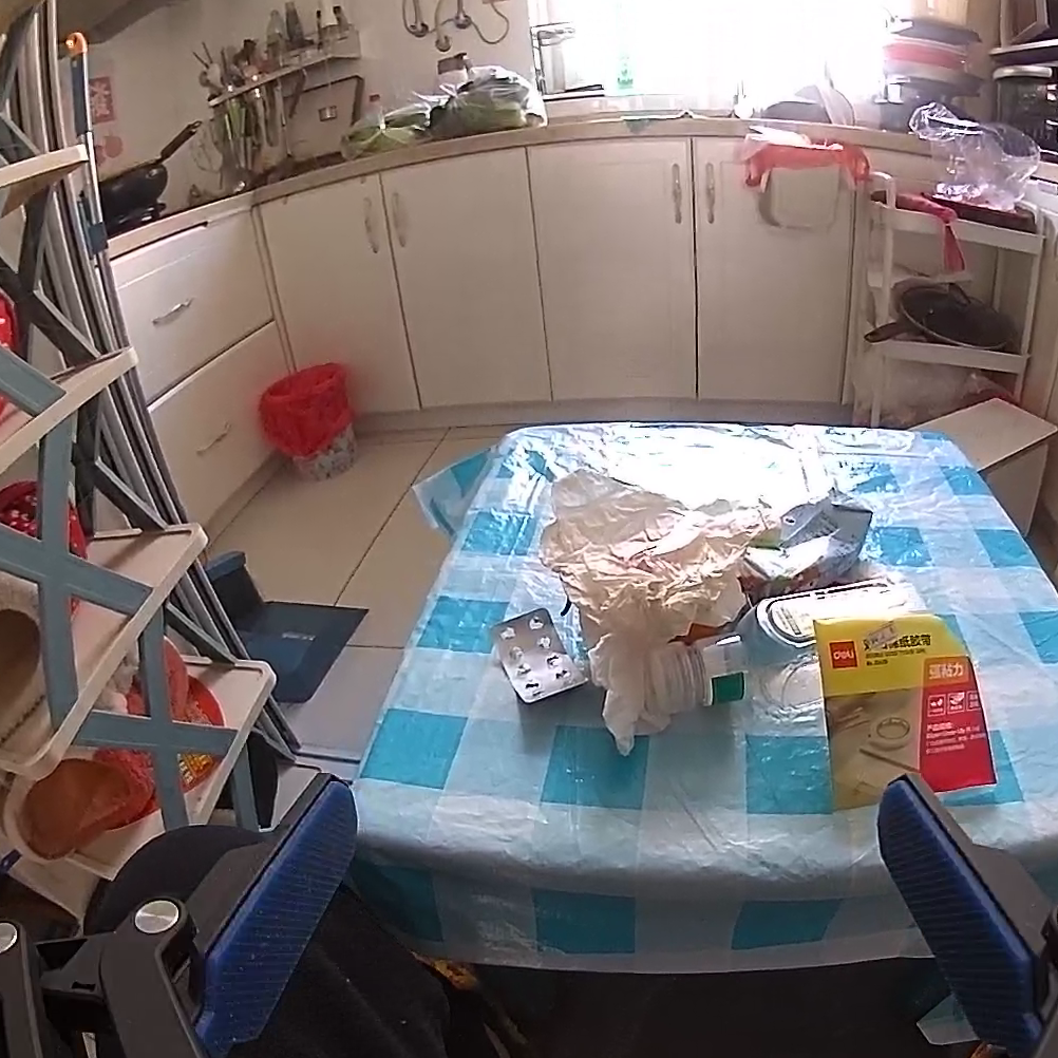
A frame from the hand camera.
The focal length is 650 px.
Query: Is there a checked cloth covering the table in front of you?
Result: Yes, a checked cloth covers the table.
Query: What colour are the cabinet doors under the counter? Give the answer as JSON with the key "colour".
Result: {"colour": "white"}
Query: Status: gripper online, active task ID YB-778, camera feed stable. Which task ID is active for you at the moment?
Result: The active task ID is YB-778.
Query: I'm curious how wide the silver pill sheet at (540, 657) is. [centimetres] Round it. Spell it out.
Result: Five centimetres
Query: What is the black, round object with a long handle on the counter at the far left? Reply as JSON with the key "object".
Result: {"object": "frying pan"}
